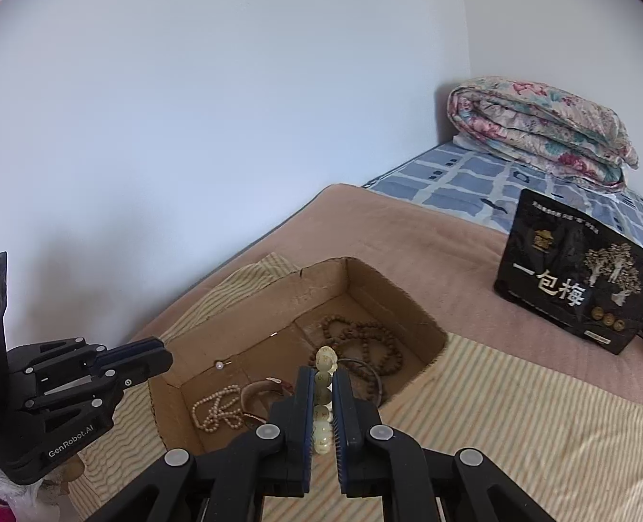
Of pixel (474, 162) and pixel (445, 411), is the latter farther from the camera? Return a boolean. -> False
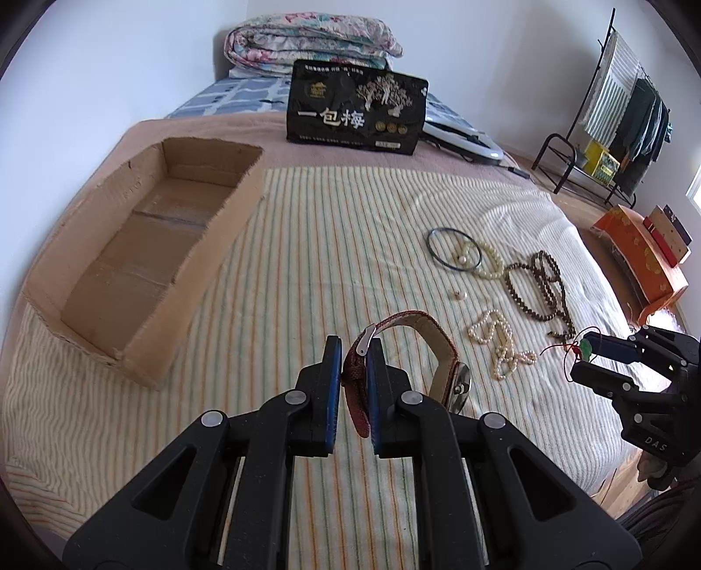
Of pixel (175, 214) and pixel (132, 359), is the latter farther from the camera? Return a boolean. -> False
